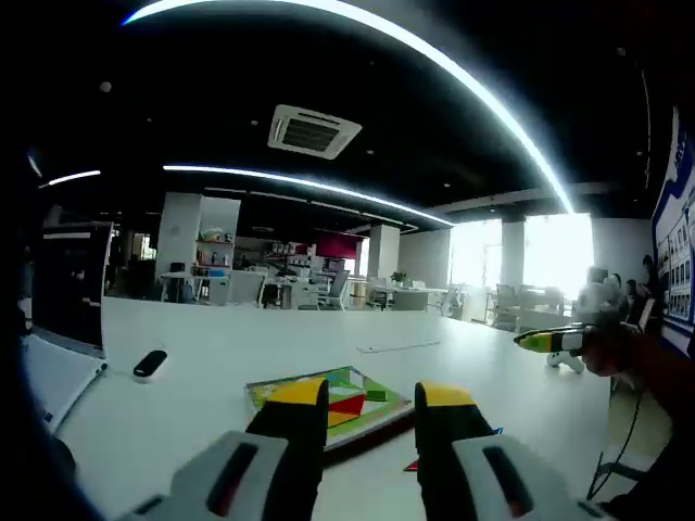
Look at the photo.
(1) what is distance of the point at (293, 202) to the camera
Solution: about 495.0 centimetres
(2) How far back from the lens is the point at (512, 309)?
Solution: about 207.5 centimetres
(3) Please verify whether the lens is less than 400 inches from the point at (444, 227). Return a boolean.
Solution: true
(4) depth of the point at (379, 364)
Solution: about 51.9 centimetres
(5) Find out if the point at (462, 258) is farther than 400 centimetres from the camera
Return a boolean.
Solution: true
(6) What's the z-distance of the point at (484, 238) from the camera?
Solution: about 447.7 centimetres
